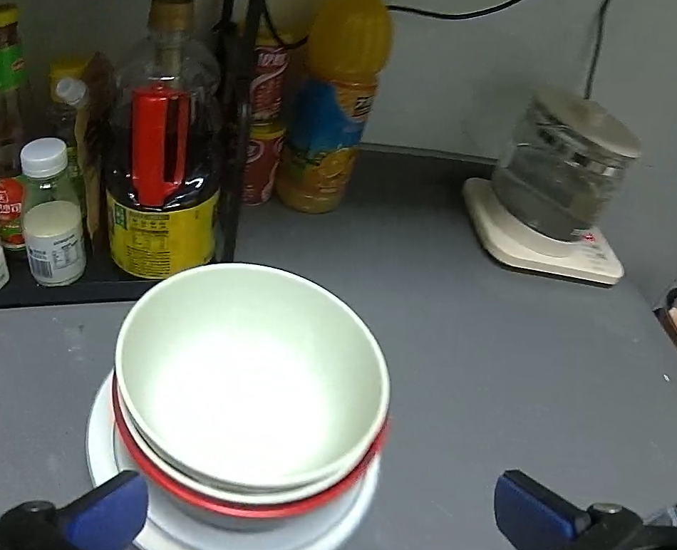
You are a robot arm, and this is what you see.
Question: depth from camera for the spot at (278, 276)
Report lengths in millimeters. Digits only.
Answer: 343

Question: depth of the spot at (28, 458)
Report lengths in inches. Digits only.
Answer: 13.0

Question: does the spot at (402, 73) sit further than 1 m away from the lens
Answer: No.

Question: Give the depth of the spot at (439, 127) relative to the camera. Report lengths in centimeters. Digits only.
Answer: 68.1

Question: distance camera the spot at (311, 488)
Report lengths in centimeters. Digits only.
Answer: 25.6

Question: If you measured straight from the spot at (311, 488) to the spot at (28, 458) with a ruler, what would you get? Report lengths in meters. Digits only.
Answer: 0.230

